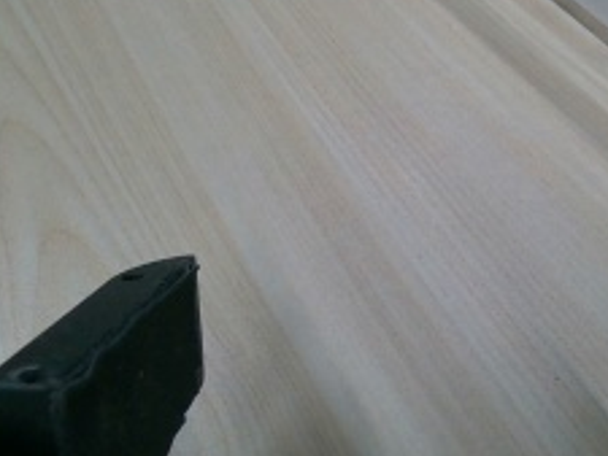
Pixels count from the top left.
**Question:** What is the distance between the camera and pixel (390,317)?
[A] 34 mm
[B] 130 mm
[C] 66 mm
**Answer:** [B]

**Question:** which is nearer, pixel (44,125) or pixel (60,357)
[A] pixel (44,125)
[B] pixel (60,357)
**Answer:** [B]

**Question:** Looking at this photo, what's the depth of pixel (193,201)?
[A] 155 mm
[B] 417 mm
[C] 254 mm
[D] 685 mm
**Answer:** [A]

